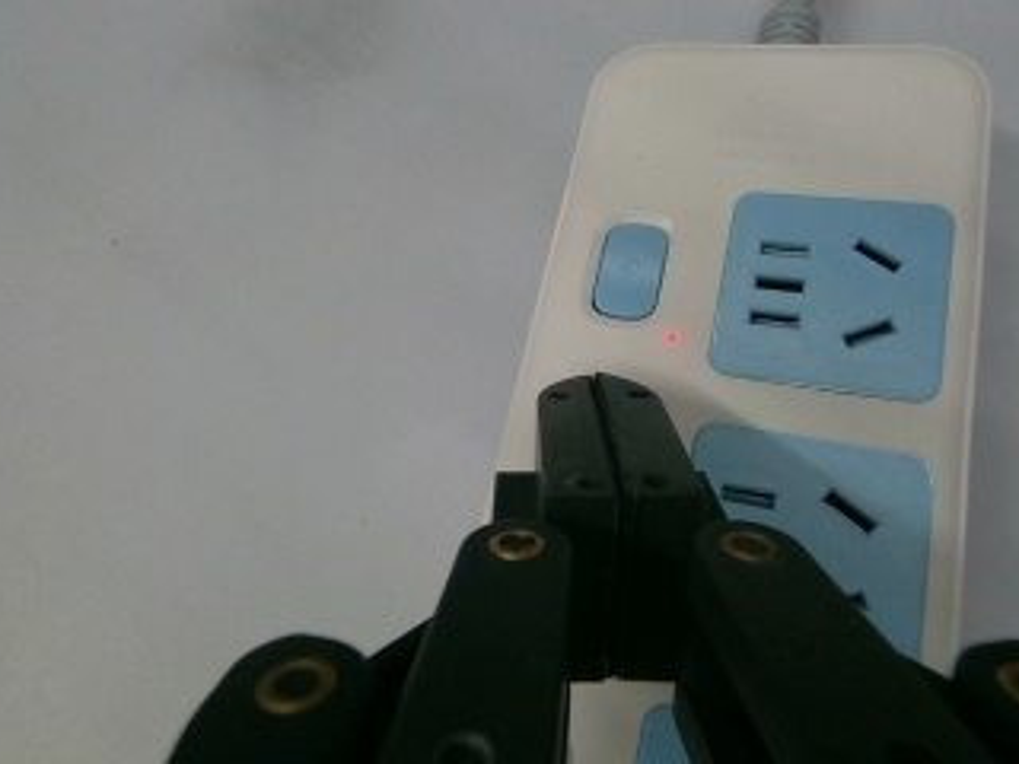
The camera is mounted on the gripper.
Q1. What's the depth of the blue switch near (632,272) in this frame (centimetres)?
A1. Approximately 12.0 cm

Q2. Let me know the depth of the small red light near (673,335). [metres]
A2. Approximately 0.114 m

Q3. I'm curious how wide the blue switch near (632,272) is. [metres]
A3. Approximately 0.010 m

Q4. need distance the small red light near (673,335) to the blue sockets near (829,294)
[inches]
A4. Approximately 1.0 in

